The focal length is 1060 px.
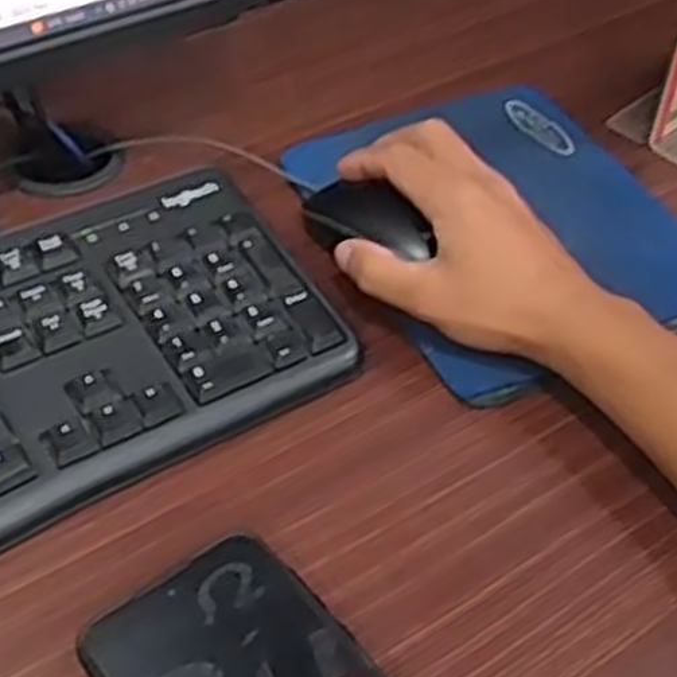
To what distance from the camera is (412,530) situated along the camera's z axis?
1.453 feet

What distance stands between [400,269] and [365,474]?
98 mm

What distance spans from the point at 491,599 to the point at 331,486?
88 mm

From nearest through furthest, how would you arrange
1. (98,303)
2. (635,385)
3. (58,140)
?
1. (635,385)
2. (98,303)
3. (58,140)

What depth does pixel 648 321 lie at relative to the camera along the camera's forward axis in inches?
17.90

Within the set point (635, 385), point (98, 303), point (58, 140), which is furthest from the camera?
point (58, 140)

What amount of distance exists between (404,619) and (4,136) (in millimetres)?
384

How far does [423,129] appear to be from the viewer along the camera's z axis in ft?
1.756

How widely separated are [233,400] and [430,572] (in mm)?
117

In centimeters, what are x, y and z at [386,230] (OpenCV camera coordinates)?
(2.5, -5.3, 53.9)

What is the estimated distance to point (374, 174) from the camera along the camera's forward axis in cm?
53.1

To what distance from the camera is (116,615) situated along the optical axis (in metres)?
0.400

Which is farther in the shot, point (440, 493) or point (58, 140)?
point (58, 140)

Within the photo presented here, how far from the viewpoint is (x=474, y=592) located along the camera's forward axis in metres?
0.420

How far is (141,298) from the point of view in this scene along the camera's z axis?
1.650ft

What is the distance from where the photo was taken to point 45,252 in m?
0.518

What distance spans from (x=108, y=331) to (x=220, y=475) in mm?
86

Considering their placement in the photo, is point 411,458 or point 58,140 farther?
point 58,140

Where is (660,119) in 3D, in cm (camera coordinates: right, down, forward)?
(19.0, -12.9, 61.9)

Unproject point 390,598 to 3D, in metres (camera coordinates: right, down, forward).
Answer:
(0.021, 0.104, 0.419)

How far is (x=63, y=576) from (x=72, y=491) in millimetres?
39

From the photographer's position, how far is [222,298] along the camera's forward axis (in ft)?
1.657
